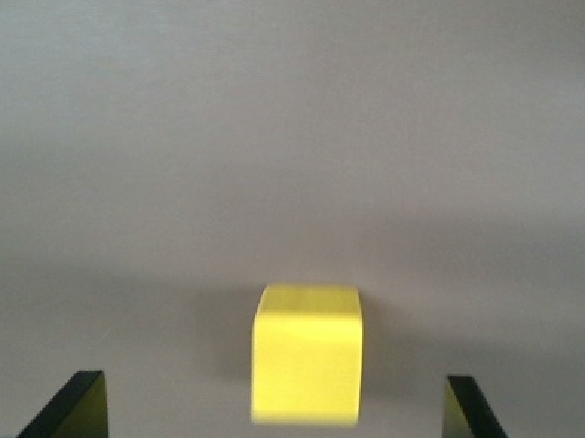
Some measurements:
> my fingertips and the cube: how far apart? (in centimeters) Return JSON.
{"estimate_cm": 9.3}
